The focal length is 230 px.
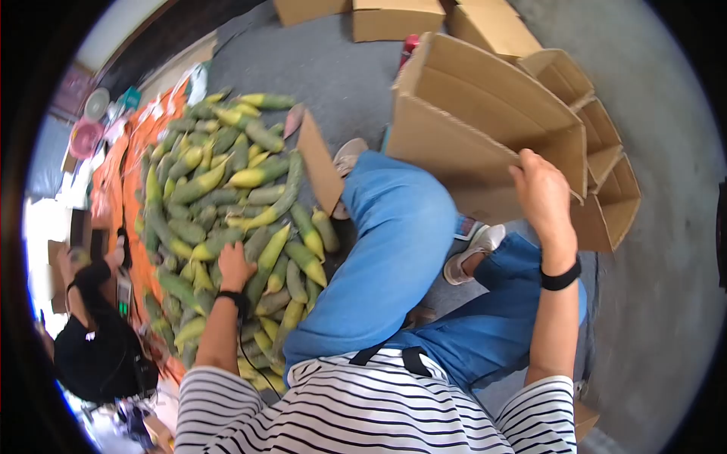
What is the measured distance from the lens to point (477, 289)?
0.70 metres

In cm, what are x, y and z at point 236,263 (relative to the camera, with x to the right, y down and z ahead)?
(-33.0, 6.4, 46.0)

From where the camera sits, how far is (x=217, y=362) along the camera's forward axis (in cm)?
25.7

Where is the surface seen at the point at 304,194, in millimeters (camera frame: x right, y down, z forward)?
(-241, -131, 701)

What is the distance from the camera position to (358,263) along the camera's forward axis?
30.8 cm

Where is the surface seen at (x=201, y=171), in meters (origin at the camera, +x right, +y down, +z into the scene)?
(-0.574, -0.206, 0.564)

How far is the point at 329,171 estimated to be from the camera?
21.43 inches

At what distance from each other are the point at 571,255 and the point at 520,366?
0.673 feet

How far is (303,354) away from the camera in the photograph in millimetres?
345

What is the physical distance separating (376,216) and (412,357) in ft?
0.71

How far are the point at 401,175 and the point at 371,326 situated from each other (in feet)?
0.69

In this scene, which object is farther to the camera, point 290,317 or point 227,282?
point 290,317

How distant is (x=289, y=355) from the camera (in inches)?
14.66

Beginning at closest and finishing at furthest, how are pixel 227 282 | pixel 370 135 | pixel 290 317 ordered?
pixel 227 282
pixel 290 317
pixel 370 135

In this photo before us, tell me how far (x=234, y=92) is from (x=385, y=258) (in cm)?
100.5

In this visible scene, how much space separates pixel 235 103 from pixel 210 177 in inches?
12.41

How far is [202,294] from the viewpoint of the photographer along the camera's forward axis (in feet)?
1.49

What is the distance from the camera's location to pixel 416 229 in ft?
0.87

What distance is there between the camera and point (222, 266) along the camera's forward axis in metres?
0.46

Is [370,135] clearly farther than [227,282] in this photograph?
Yes

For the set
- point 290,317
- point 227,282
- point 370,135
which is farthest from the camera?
point 370,135

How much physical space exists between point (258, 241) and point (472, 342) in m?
0.56
